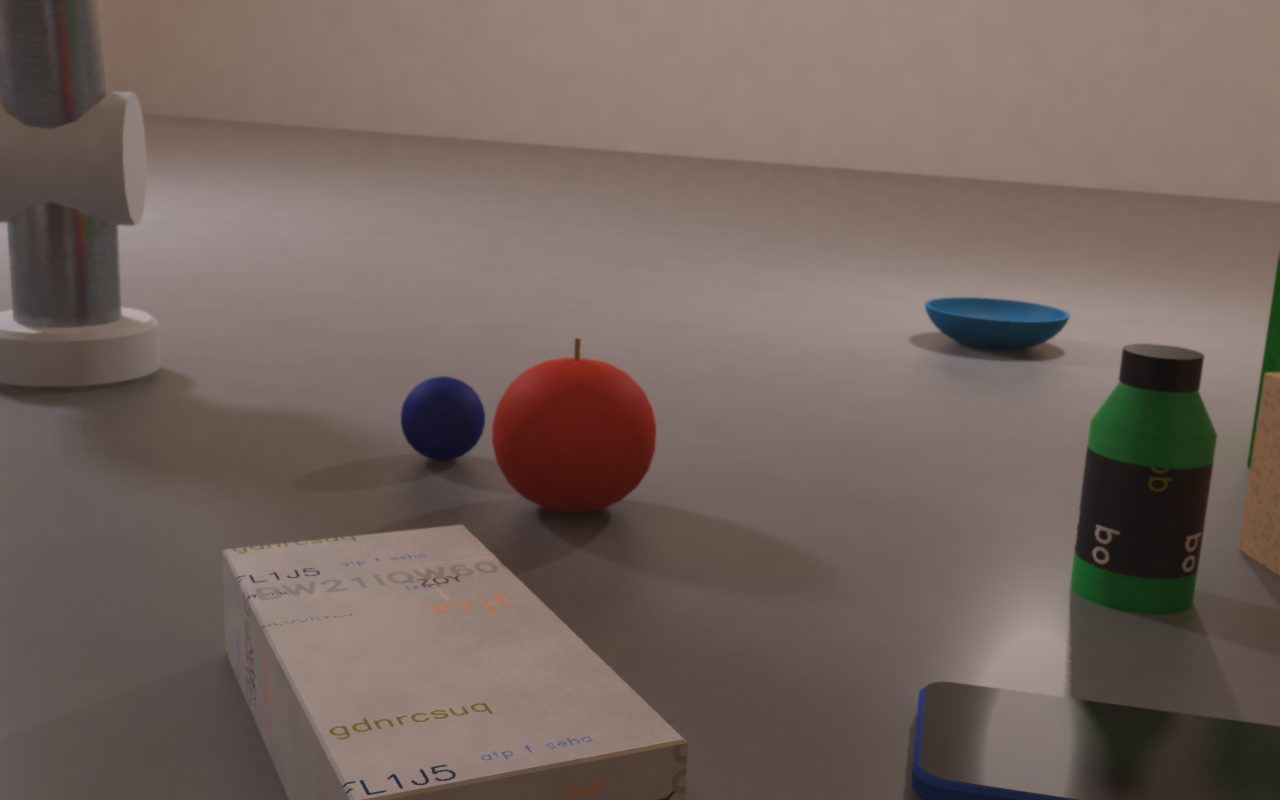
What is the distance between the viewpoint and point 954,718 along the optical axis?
1.399 feet

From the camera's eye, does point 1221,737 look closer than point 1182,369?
Yes

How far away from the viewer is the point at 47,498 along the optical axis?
621 millimetres

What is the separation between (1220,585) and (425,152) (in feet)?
8.860

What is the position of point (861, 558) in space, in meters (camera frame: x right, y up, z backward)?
(0.095, -0.068, -0.590)

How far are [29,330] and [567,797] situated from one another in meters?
0.604

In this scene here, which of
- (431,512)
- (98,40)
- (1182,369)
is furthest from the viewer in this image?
(98,40)

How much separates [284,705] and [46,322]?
0.531 metres

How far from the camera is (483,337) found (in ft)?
3.382

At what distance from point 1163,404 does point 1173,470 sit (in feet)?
0.084

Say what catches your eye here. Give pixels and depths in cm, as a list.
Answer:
- bowl (993, 329): 103.9 cm
- ball (442, 418): 68.4 cm

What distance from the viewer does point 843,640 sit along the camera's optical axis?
1.650ft

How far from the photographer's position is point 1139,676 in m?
0.483

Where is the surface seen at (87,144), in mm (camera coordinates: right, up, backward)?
(-318, 147, -794)

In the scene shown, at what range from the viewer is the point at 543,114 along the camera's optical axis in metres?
3.588

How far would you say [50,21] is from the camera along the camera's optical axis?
767mm

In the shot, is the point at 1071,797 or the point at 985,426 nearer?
the point at 1071,797

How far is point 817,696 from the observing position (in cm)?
45.6
